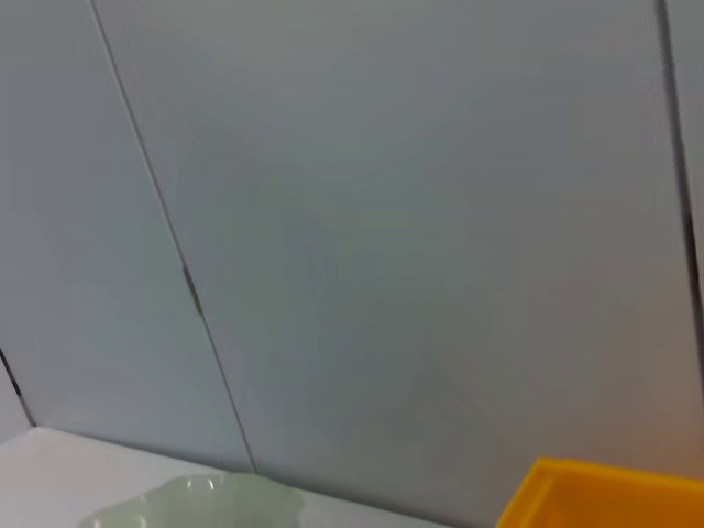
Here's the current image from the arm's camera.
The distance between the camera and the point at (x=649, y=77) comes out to 32.0 cm.
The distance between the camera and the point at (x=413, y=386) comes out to 47.4 cm.
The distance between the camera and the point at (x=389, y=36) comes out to 38.2 cm.
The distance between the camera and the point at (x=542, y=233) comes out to 37.8 cm.
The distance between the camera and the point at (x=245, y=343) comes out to 55.9 cm.
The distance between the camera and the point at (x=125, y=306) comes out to 63.8 cm.
